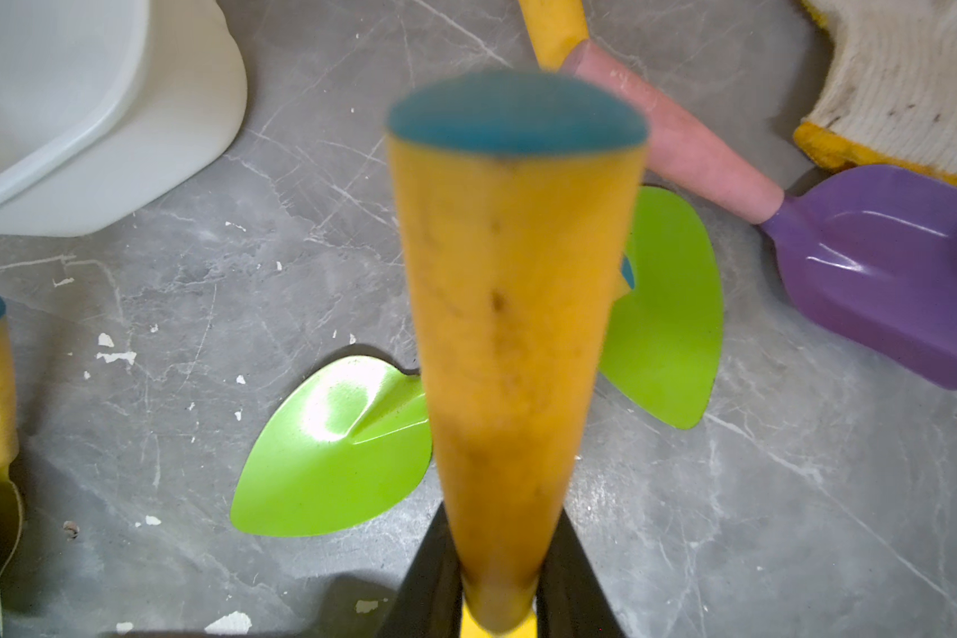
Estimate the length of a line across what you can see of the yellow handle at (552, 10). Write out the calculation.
True size ≈ 2.3 cm
Edges: (524, 19), (581, 2)
Size in the image = √((581 − 524)² + (19 − 2)²) = 59 px
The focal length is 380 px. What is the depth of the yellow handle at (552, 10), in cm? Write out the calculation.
Distance from the camera = focal length × true size / size in the image = 380 × 2.3 / 59 = 14.8 cm
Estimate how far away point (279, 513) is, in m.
0.187
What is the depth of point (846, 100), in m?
0.154
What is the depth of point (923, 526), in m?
0.170
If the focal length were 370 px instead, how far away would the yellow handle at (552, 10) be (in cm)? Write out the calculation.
Distance from the camera = focal length × true size / size in the image = 370 × 2.3 / 59 = 14.4 cm
